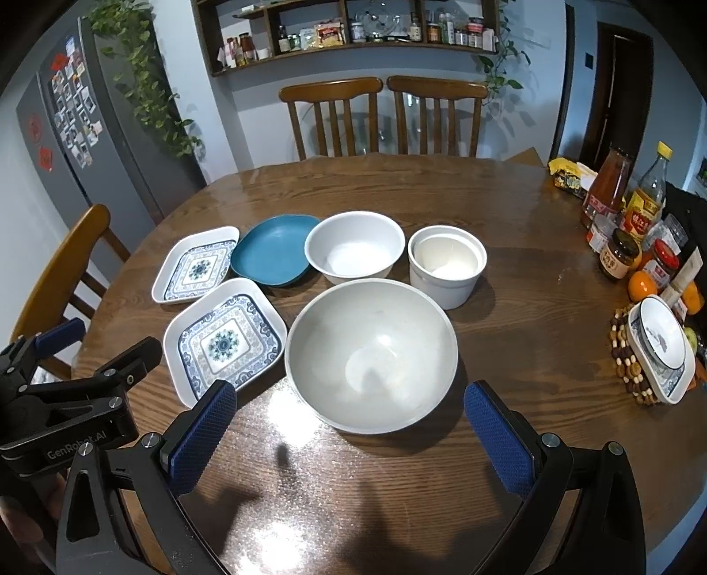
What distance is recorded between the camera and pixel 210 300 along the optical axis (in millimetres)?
322

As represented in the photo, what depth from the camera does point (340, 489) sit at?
0.195 m

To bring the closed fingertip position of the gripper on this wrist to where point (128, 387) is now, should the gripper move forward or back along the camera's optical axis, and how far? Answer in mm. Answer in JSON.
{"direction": "back", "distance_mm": 31}

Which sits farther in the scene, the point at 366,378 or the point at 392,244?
the point at 392,244

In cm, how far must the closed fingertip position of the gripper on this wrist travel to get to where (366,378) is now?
13.3

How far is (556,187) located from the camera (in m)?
0.452

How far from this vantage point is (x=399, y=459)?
0.208 metres

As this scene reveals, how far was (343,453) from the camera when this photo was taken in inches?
8.50

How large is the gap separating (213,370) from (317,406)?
15.1cm

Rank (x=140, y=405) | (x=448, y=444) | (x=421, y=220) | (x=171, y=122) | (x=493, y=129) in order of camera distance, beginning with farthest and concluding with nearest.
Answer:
(x=493, y=129), (x=171, y=122), (x=421, y=220), (x=140, y=405), (x=448, y=444)

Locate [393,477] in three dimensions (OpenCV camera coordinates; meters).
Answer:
(0.036, 0.150, 0.198)

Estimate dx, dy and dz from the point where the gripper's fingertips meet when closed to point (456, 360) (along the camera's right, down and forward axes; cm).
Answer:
(8.1, 0.8, 7.0)

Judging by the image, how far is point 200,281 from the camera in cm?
36.3

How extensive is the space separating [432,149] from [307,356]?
1224 mm

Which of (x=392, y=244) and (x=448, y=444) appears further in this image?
(x=392, y=244)

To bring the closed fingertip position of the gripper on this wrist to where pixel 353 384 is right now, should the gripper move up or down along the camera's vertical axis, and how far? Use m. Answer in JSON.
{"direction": "down", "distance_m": 0.041}

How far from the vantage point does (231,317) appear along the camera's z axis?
0.316 metres

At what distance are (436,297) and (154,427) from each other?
1.157ft

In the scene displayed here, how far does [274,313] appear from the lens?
297 millimetres

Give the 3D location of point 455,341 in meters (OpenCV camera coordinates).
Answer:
(0.085, 0.031, 0.208)

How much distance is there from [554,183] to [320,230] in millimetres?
566

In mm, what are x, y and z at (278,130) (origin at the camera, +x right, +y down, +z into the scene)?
(-384, -914, 1204)

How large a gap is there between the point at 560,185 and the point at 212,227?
0.746 m

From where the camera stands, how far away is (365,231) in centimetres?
34.9

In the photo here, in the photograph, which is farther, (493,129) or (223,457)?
(493,129)

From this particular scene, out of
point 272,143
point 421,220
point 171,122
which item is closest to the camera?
point 421,220

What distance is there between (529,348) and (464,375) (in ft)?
0.291
